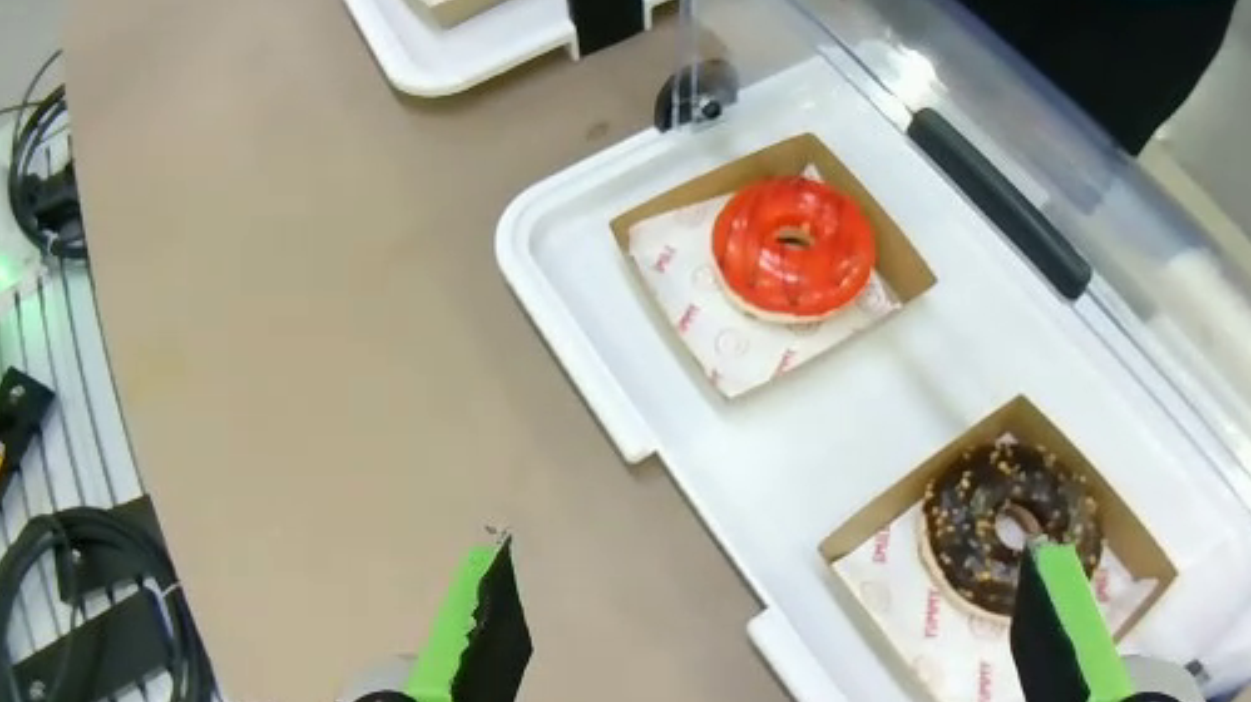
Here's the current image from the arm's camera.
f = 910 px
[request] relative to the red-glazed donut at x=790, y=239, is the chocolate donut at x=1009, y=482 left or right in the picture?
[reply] right
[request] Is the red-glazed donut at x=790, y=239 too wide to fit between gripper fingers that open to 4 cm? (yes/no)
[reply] Yes.
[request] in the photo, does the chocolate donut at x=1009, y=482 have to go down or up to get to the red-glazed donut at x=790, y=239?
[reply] up
